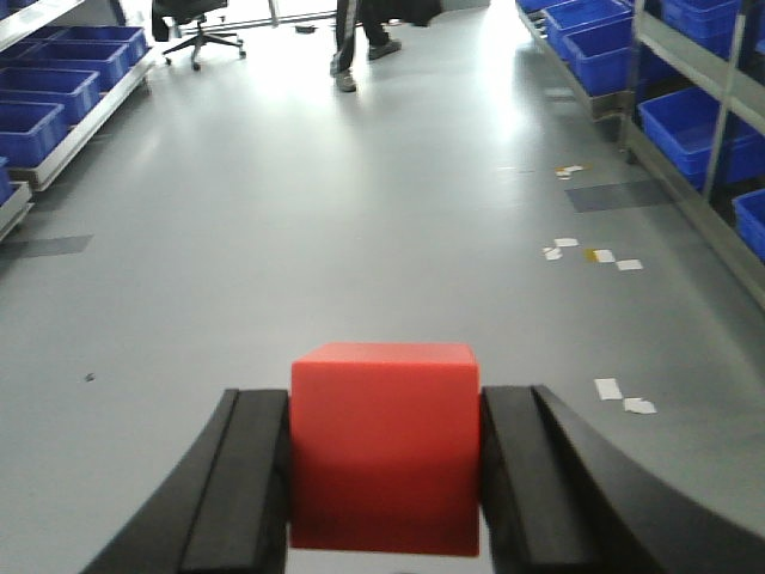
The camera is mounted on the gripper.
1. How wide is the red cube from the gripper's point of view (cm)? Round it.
Around 3 cm, I'd say.
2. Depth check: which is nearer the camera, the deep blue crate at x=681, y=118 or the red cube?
The red cube.
